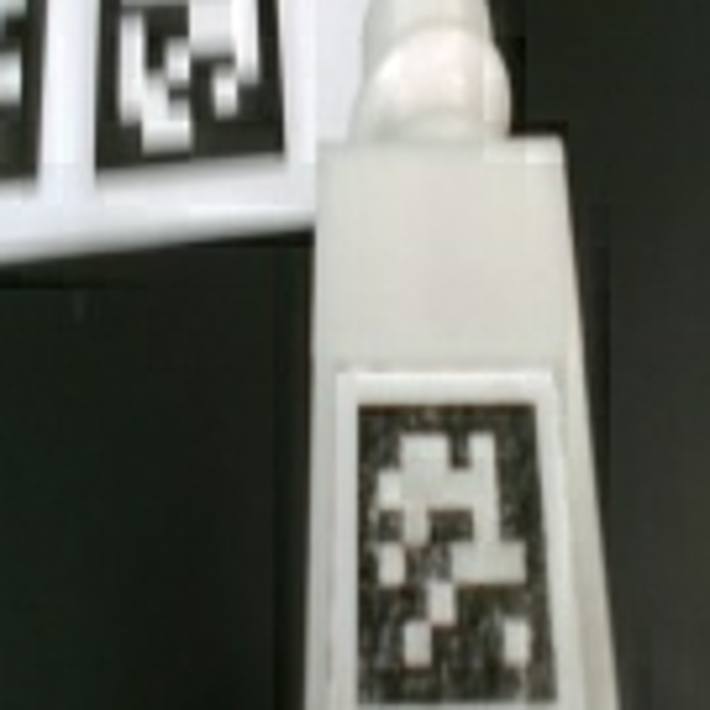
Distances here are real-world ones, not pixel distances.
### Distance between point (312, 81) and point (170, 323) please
It's about 55 mm.

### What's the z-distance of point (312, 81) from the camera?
Somewhere near 228 mm.

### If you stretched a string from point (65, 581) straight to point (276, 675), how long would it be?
About 47 mm apart.

